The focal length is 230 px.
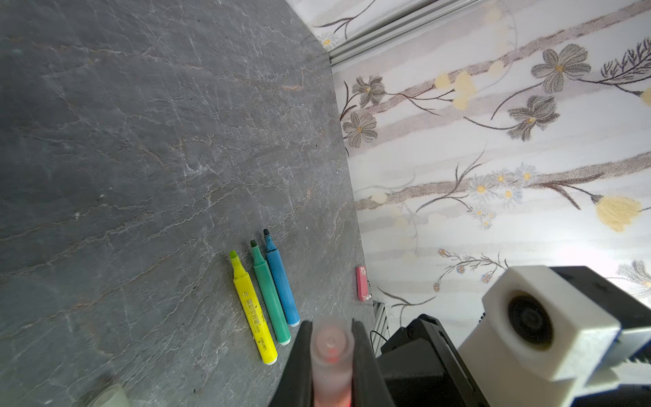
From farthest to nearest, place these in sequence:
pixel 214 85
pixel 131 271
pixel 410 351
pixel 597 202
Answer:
pixel 597 202 > pixel 214 85 > pixel 131 271 > pixel 410 351

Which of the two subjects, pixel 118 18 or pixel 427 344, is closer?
pixel 427 344

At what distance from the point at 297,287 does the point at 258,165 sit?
0.546 feet

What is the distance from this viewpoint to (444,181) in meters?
0.625

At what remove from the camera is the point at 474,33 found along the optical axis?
56.4 centimetres

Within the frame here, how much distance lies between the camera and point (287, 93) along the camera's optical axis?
0.381 m

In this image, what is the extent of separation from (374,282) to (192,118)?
0.663 m

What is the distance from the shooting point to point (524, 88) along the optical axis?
54.0 cm

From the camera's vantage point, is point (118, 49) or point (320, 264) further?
point (320, 264)

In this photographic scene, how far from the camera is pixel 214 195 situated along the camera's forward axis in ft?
0.721

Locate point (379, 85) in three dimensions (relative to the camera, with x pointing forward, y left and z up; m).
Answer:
(0.660, -0.134, 0.312)

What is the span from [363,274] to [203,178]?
445 millimetres

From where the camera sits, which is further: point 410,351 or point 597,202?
point 597,202

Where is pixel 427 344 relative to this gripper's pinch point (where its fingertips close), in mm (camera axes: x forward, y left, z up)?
(44, -58, -30)

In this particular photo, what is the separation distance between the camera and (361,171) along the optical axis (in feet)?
2.314

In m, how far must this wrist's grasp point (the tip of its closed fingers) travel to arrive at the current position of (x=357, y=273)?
0.471

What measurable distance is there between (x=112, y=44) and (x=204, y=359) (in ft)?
0.762

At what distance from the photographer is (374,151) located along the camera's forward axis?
2.248 ft

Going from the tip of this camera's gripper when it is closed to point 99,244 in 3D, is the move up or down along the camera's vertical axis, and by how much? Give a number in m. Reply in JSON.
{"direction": "up", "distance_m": 0.026}

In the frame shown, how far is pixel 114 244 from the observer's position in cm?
14.6

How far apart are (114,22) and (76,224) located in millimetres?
138

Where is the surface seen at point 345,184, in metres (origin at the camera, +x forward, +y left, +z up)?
(0.572, -0.032, 0.039)

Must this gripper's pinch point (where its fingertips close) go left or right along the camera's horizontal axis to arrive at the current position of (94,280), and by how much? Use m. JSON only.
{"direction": "left", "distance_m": 0.142}

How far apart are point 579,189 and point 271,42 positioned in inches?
28.18

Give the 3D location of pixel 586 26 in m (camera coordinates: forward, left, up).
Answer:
(0.490, -0.548, 0.353)

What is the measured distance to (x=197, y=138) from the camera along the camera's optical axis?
213 mm

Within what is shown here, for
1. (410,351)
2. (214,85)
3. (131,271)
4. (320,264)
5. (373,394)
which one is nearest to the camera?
(373,394)
